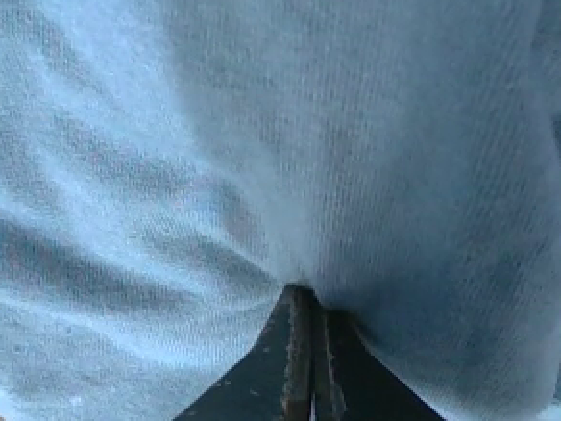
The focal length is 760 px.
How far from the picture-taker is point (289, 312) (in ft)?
0.415

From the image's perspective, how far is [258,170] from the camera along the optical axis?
0.412ft

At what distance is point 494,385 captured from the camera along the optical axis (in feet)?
0.414

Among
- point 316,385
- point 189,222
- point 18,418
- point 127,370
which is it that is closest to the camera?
point 316,385

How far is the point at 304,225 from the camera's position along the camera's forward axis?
125mm

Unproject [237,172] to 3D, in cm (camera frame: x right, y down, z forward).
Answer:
(-0.7, -0.7, 13.1)

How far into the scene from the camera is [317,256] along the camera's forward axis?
0.412 ft

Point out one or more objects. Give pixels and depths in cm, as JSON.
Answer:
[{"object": "blue cloth", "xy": [181, 29], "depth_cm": 11.6}]

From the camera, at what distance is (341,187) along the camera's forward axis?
4.59 inches

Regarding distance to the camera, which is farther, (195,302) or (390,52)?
(195,302)

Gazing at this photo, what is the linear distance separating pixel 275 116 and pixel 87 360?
10.2 cm

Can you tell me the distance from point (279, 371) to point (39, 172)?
0.246ft

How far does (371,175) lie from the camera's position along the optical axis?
11.4 centimetres

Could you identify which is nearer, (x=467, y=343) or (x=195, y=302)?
(x=467, y=343)

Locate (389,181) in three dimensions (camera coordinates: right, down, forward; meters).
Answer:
(0.017, -0.004, 0.113)

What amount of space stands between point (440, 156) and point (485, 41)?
18 millimetres

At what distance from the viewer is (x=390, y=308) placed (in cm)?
12.5

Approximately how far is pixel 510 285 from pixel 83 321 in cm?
10.0
